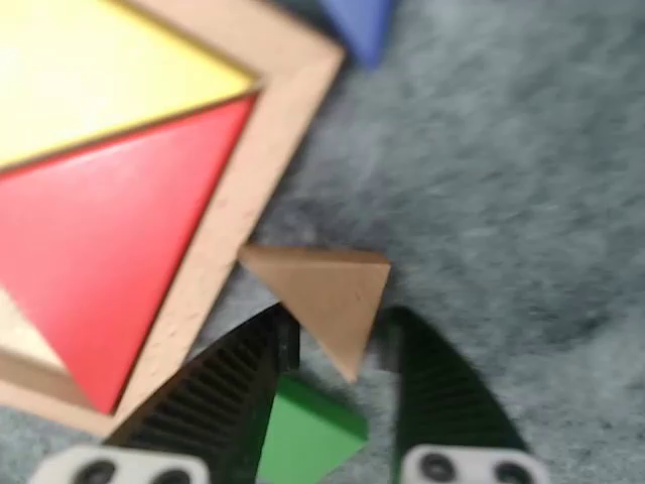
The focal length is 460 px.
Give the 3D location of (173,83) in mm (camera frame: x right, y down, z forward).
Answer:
(-27, -28, 85)

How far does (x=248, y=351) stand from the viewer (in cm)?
10.3

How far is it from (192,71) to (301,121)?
0.022 meters

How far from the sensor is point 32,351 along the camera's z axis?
13.1cm

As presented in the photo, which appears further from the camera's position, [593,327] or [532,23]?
[593,327]

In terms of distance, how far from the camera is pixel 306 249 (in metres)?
0.111

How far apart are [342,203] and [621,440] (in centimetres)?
11.5

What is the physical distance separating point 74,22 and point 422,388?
94 mm

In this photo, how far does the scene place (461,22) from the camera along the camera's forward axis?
0.086 metres

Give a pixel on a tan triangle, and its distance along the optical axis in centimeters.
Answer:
[323,288], 10.7 centimeters

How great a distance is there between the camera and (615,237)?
105 mm

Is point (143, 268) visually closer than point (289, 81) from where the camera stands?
No

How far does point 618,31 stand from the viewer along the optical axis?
84mm

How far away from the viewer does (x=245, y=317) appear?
0.123 metres

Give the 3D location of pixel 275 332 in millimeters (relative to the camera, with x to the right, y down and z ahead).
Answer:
(-10, 23, 111)

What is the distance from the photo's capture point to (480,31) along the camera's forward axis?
3.39 inches

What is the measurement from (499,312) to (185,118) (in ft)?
0.289
